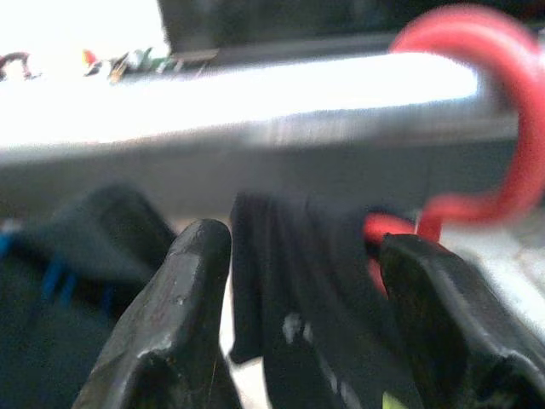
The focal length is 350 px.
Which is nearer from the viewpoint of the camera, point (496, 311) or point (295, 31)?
point (496, 311)

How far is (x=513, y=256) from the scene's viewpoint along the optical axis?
1.084 metres

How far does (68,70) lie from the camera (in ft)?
3.568

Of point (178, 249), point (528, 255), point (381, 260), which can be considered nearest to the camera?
point (178, 249)

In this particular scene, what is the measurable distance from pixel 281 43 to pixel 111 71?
53.4 centimetres

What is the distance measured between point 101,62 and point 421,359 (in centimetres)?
135.5

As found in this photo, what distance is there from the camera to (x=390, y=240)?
0.094 m

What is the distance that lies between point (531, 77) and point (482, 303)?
0.048 meters

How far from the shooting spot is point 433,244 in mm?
85

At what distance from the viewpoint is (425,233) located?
0.109 m

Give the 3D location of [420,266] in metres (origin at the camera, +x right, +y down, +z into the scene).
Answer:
(0.032, 0.013, 0.076)

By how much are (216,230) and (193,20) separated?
3.238 ft

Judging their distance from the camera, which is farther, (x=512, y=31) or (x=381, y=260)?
(x=381, y=260)

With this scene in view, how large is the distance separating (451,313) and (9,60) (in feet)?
4.849

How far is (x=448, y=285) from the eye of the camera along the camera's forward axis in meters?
0.067

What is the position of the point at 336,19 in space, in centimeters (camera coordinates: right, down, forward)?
(16.0, -49.3, 90.7)

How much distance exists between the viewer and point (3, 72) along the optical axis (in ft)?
3.554

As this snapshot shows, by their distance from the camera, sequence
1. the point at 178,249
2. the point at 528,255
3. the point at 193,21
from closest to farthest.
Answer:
the point at 178,249, the point at 193,21, the point at 528,255

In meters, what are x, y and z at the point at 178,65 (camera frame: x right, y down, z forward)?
(-0.290, -0.417, 1.020)

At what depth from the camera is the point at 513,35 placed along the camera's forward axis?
0.240 ft

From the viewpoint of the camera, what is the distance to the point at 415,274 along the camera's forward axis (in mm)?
78

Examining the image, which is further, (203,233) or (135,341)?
(203,233)

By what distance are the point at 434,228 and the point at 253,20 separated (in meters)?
0.954
